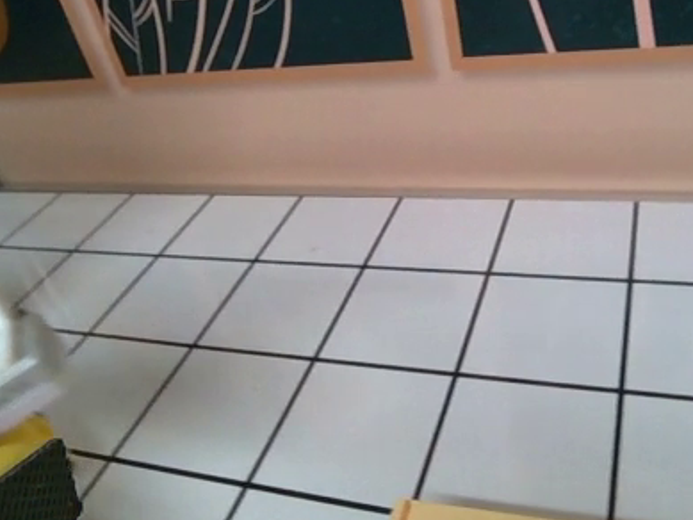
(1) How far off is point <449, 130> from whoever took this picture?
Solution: ~24.0 in
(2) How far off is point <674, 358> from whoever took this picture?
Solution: ~16.2 in
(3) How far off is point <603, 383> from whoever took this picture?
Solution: ~16.1 in
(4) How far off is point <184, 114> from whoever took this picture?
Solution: ~28.1 in
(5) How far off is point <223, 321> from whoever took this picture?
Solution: ~21.4 in
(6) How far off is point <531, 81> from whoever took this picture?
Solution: ~21.8 in
